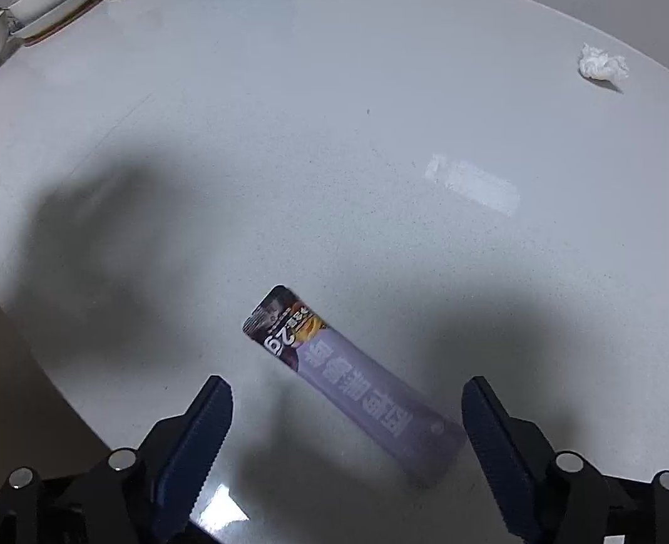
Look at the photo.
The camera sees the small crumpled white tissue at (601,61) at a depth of 23.5 cm.
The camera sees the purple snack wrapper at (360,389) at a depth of 14.9 cm.
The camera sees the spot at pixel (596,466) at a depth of 12.6 cm.
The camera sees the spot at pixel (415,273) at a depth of 17.5 cm.
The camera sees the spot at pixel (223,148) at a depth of 22.3 cm.
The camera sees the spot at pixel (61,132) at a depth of 26.4 cm.
